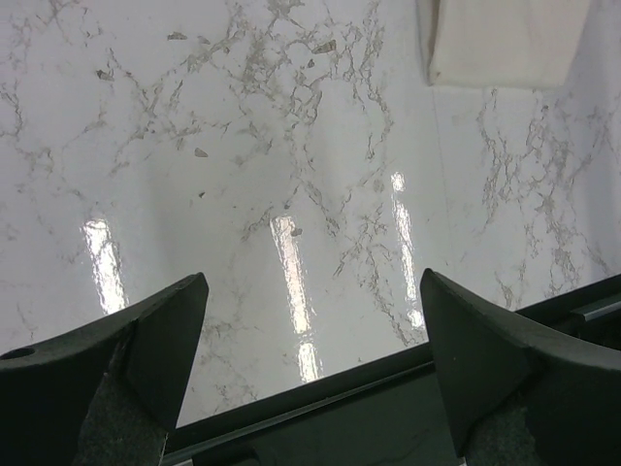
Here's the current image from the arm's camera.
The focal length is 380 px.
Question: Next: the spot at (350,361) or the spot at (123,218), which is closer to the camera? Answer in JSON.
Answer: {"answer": "spot at (123,218)"}

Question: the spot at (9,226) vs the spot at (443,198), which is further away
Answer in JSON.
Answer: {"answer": "spot at (443,198)"}

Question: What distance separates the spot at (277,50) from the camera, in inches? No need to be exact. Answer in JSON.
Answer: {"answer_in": 13}

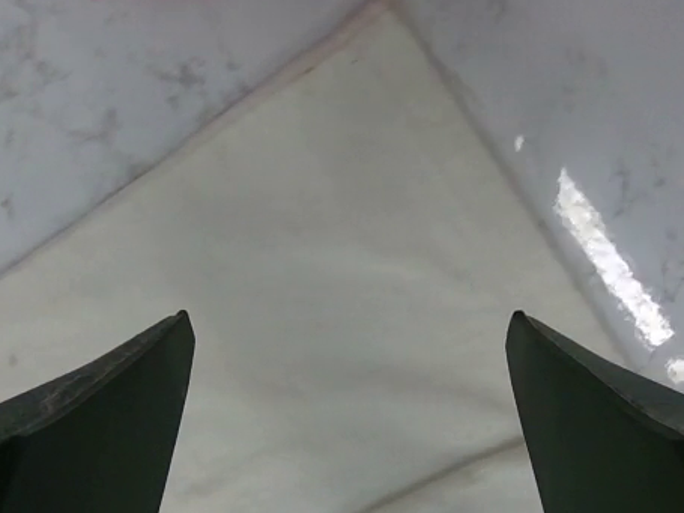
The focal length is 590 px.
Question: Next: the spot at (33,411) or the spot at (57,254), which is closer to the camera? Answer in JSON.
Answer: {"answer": "spot at (33,411)"}

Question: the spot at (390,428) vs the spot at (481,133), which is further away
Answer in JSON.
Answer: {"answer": "spot at (390,428)"}

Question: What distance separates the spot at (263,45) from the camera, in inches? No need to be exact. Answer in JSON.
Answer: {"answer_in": 8}

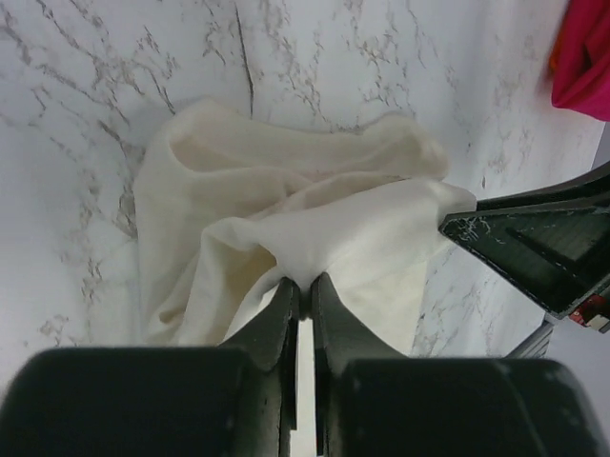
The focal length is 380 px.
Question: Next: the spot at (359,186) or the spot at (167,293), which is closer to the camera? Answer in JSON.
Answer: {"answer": "spot at (167,293)"}

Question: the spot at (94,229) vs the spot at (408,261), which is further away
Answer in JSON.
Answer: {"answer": "spot at (408,261)"}

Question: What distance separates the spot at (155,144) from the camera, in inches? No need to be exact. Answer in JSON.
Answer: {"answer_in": 7}

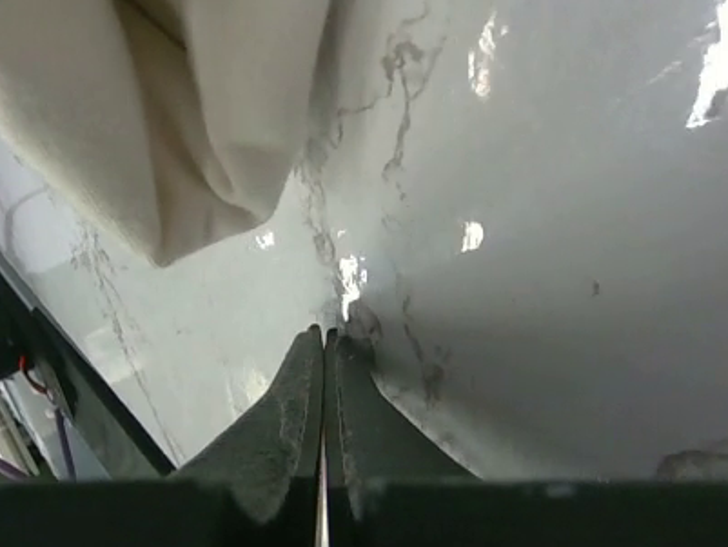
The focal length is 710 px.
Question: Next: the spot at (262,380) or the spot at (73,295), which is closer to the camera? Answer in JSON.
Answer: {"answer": "spot at (262,380)"}

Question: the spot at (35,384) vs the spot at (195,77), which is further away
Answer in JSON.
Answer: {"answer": "spot at (35,384)"}

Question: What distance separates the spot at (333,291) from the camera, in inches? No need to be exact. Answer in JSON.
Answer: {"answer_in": 6}

